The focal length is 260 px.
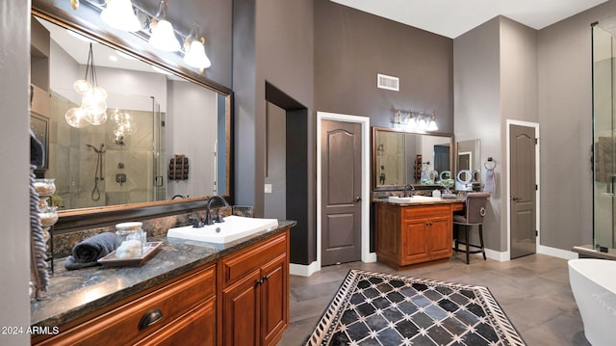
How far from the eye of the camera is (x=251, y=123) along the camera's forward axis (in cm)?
221

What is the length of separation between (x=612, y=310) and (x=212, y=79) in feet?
10.6

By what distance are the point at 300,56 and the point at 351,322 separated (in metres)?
2.85

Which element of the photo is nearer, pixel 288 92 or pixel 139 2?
pixel 139 2

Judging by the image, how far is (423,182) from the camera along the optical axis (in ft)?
14.1

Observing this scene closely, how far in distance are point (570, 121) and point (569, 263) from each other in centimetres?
285

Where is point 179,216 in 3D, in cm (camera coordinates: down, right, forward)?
(29, -87, 179)

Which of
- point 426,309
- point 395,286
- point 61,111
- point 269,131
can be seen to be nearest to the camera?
point 61,111

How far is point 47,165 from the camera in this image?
1.14 m

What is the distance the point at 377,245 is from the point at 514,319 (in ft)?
5.78

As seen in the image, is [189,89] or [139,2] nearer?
[139,2]

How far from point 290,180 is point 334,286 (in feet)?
4.54

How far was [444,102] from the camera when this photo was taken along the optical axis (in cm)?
459

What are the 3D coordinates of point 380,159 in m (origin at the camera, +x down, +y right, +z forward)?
(-0.20, 1.10, 4.00)

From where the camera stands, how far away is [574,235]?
12.9 feet

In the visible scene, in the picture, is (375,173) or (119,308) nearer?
(119,308)

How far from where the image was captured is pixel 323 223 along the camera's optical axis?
3650 millimetres

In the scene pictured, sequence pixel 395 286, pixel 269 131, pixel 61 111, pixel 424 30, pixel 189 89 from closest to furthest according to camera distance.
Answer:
pixel 61 111
pixel 189 89
pixel 395 286
pixel 269 131
pixel 424 30

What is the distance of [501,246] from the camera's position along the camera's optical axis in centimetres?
394

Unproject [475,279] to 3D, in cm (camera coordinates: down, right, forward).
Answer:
(130, 204, 321)

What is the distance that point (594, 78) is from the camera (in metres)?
2.72

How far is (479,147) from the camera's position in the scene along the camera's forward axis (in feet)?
13.9

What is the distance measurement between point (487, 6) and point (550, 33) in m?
1.37
